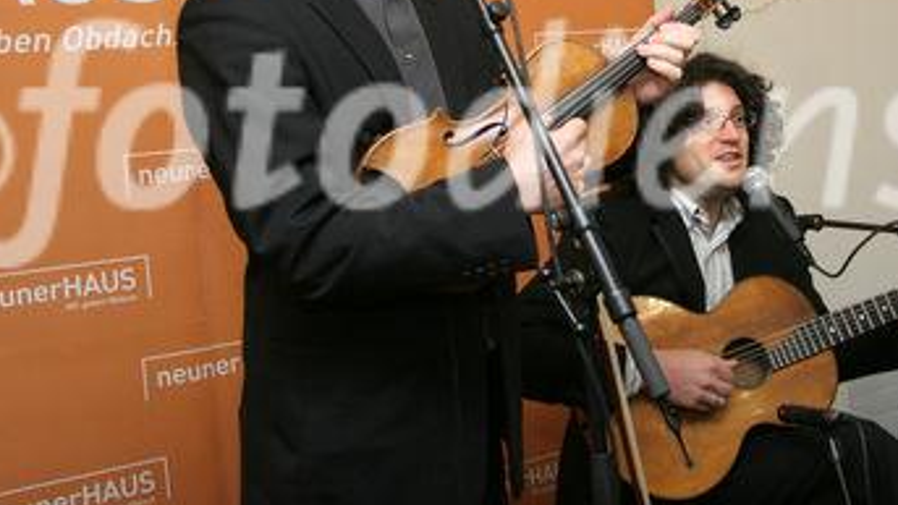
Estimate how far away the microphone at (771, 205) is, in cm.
283.2
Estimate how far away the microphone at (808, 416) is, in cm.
230.9
